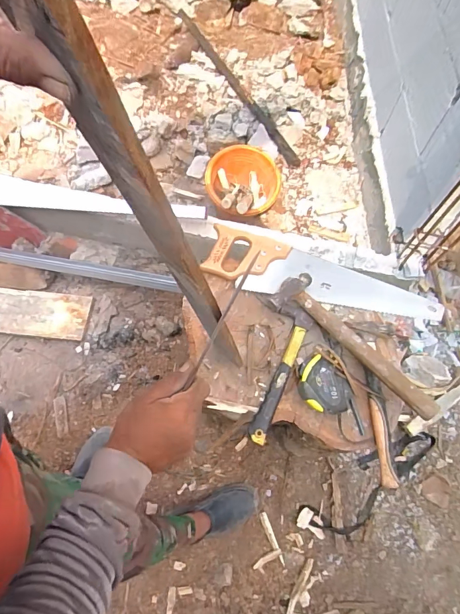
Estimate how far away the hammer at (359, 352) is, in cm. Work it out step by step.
Edge pixels: (281, 283), (439, 407)
True size across the line of sight ~ 35.6 cm
Size in the image = sqrt((439 - 281)**2 + (407 - 283)**2) = 201 px
Focal length ~ 380 px
Depth = focal length * true size / size in the image = 380 * 35.6 / 201 = 67.3 cm
